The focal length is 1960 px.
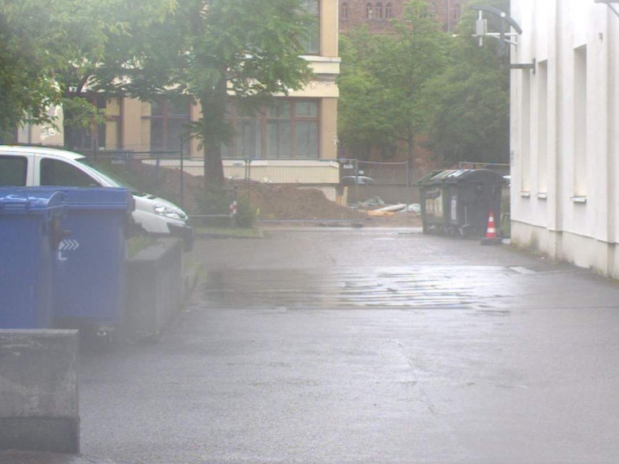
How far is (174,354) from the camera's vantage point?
52.3 ft

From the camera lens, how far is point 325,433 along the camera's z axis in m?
11.3

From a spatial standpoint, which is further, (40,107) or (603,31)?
(603,31)

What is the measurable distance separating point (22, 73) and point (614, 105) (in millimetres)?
9266

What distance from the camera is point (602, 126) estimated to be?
2959 cm

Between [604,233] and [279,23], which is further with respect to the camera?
[279,23]

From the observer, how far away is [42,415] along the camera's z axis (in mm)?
9350

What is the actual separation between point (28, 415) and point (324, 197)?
58.7m

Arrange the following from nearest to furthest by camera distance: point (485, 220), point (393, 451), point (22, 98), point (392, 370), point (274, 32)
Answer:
point (393, 451)
point (392, 370)
point (22, 98)
point (485, 220)
point (274, 32)

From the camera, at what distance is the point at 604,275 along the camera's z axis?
88.4 ft

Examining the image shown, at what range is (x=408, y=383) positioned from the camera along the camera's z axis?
47.0 ft

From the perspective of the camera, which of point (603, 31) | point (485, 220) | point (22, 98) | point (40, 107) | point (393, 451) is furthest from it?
point (485, 220)

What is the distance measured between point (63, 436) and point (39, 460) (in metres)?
0.16

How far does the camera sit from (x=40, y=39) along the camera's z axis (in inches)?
797

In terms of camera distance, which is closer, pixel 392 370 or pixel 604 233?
pixel 392 370

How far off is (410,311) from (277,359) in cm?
647

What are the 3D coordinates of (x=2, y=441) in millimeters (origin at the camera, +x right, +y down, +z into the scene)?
(-1448, 978, 9357)

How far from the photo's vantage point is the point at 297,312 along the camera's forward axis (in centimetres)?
2182

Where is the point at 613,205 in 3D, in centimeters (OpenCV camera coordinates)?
(425, -36, 2730)

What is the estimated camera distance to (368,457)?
10062 millimetres

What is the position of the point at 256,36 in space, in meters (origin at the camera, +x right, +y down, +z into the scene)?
(-1.24, -4.55, 45.97)

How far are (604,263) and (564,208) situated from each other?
152 inches

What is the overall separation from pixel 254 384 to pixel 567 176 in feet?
58.9
